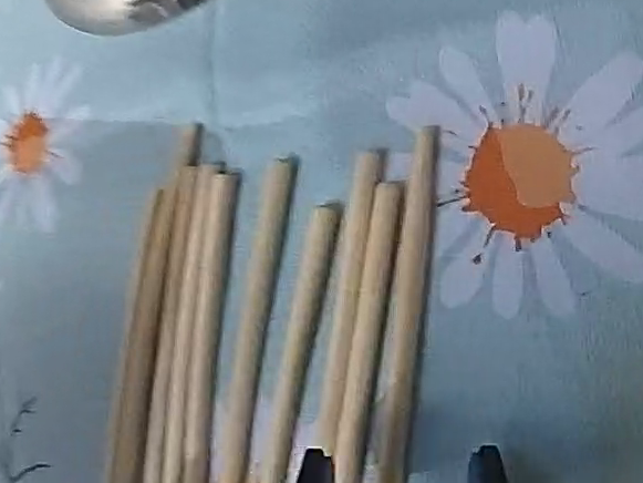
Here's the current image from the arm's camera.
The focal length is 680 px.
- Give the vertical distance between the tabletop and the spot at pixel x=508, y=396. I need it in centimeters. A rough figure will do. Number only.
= 0
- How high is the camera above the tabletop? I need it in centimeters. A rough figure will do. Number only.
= 13
